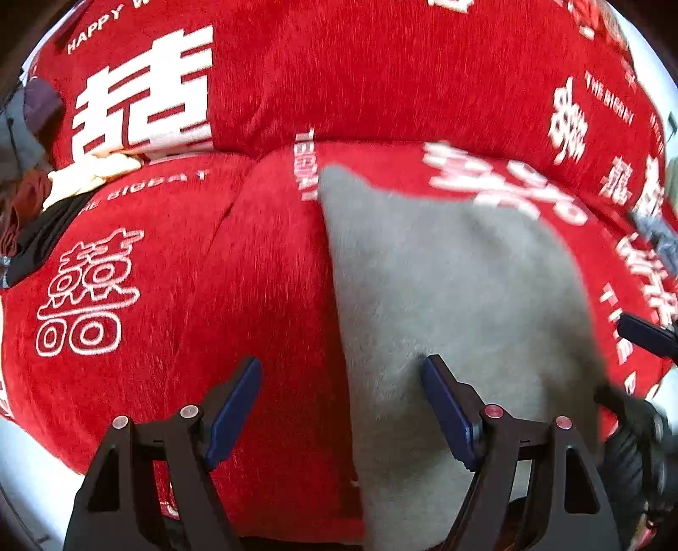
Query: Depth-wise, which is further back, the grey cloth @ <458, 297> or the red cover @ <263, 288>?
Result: Farther: the red cover
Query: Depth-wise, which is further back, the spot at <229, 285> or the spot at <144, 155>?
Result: Farther: the spot at <144, 155>
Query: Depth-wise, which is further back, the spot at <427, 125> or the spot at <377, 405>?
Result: Farther: the spot at <427, 125>
